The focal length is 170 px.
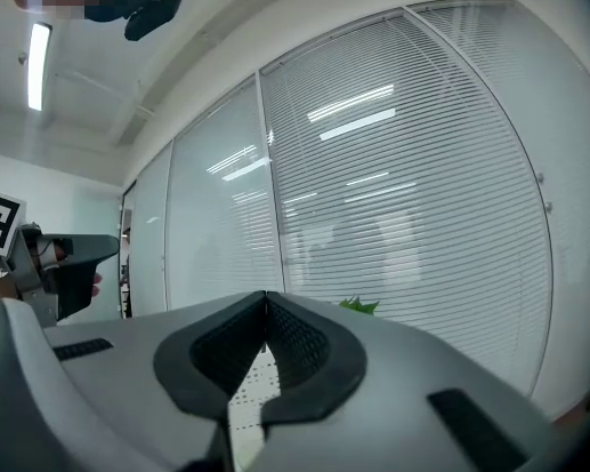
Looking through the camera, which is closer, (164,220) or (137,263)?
(164,220)

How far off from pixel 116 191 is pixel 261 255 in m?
3.366

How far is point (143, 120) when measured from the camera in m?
1.897

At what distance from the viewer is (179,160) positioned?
123.3 cm

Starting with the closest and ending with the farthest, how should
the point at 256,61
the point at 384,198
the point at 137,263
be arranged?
1. the point at 384,198
2. the point at 256,61
3. the point at 137,263

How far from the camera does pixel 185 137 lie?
4.042 ft

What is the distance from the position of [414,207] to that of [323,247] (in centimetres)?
36.7

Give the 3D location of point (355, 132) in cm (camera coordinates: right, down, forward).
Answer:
(26.7, -42.7, 63.5)

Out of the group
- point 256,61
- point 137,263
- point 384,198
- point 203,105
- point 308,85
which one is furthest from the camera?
point 137,263

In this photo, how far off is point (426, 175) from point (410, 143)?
0.137m

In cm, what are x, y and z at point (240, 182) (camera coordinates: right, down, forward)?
(-30.3, -29.6, 89.0)

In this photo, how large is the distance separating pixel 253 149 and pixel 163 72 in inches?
90.63

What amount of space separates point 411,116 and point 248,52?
1440 mm

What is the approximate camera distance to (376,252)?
0.611 m

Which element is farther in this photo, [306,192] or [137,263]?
[137,263]

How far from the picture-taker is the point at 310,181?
0.717 m

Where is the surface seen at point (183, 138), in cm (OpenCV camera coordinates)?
(-104.8, -90.1, 125.3)

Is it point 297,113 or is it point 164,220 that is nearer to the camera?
point 297,113

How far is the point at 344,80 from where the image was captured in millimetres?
644

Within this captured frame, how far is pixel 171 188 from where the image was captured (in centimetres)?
125.0

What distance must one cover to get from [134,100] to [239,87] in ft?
6.864

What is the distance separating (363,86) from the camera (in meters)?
0.608

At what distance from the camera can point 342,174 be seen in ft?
2.165
